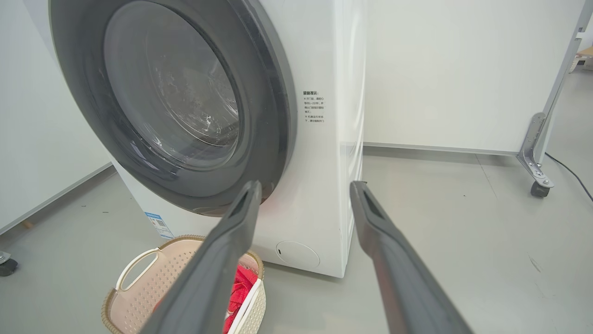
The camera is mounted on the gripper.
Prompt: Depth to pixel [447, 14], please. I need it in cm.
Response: 63 centimeters

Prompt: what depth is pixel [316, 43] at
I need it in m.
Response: 0.26 meters

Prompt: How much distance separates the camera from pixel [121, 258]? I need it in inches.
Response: 27 inches

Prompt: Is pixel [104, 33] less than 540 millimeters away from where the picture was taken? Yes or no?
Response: yes

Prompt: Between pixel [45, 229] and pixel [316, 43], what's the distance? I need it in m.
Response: 1.20 meters

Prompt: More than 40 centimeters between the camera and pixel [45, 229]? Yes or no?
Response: yes

